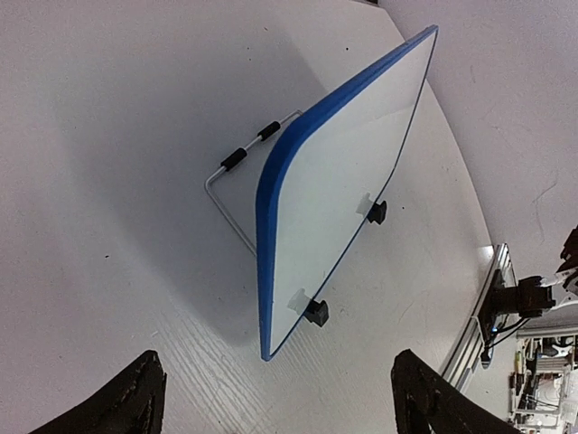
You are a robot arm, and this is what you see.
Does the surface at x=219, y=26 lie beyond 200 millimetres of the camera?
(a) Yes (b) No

a

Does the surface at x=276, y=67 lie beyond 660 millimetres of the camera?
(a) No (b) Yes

a

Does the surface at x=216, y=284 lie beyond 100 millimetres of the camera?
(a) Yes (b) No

a

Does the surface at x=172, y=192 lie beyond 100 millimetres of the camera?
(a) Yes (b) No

a

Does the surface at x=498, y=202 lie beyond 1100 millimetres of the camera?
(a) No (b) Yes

a

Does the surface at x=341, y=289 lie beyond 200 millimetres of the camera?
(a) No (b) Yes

b

